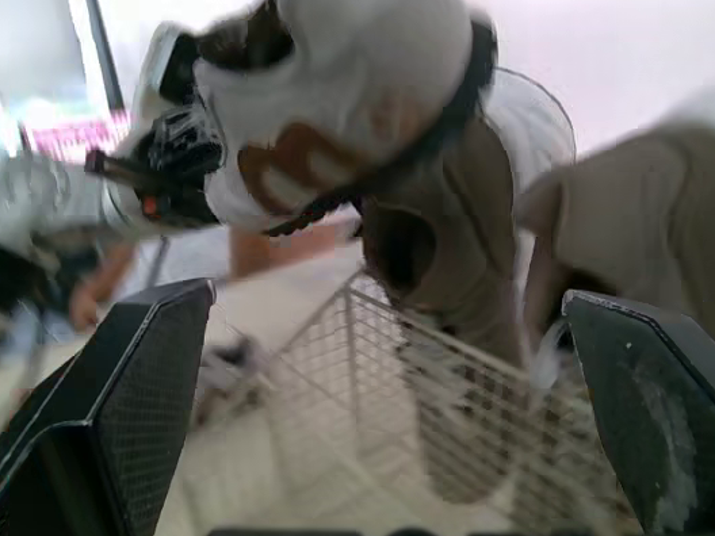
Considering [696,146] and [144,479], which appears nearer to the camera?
[144,479]

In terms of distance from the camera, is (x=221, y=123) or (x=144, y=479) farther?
(x=221, y=123)

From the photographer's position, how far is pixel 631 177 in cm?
17.9

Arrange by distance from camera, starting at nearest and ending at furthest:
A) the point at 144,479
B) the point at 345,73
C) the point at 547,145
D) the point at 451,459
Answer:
the point at 144,479, the point at 345,73, the point at 547,145, the point at 451,459

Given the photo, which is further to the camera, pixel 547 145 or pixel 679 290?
pixel 547 145

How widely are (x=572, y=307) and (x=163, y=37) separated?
277 millimetres

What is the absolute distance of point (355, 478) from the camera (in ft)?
1.407

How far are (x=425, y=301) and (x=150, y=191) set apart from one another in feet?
0.507

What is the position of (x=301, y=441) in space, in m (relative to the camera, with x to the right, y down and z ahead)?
(-0.052, 0.157, 0.478)

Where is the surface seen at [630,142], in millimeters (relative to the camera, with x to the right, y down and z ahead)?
(96, -45, 187)

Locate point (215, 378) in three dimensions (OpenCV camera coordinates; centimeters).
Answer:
(-13.5, 10.4, 50.2)

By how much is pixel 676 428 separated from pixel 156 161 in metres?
0.265

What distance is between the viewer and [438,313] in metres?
0.292

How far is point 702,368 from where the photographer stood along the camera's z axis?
6.7 centimetres

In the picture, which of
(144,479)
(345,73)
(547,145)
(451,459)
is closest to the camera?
(144,479)

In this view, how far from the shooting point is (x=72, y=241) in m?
0.346

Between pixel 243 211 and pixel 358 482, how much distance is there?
28.2 cm

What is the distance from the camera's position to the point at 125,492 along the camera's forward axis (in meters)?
0.065

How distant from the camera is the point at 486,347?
0.967ft

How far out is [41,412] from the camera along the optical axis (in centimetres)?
6.0

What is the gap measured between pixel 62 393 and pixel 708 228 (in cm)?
18.3

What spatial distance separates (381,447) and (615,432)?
39.4 cm

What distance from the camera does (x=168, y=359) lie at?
0.079m
